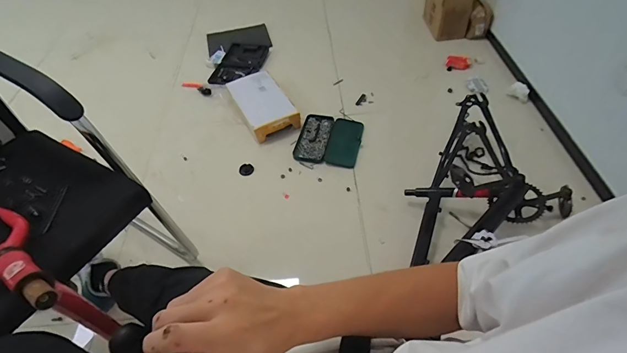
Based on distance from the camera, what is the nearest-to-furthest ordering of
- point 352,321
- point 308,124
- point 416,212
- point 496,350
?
1. point 496,350
2. point 352,321
3. point 416,212
4. point 308,124

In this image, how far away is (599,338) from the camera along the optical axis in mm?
195

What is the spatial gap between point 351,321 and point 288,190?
96.3 cm

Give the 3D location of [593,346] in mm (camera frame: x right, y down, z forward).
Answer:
(152, 92, 195)

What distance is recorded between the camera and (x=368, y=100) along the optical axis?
1580mm

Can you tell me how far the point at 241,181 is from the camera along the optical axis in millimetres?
1343

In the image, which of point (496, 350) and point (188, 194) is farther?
point (188, 194)

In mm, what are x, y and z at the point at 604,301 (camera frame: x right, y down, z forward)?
(165, 71, 203)

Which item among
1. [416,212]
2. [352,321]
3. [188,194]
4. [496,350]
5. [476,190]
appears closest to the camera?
[496,350]

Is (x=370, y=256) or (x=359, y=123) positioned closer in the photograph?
(x=370, y=256)

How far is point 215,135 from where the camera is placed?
150.4cm

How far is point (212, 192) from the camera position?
1.323 m

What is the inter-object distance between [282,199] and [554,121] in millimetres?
1025

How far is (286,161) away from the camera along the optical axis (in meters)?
1.366

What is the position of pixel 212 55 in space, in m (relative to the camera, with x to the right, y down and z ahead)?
(-0.509, -0.612, 1.813)

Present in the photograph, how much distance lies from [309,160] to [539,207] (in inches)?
30.46

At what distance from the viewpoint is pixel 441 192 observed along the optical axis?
114.3 centimetres

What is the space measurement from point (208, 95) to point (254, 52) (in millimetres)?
351

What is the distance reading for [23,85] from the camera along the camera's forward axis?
66.3 centimetres

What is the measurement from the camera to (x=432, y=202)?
1152 millimetres

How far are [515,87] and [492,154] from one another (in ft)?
1.537

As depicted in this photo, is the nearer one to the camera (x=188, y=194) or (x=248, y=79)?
(x=188, y=194)

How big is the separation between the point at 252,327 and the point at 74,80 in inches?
78.14
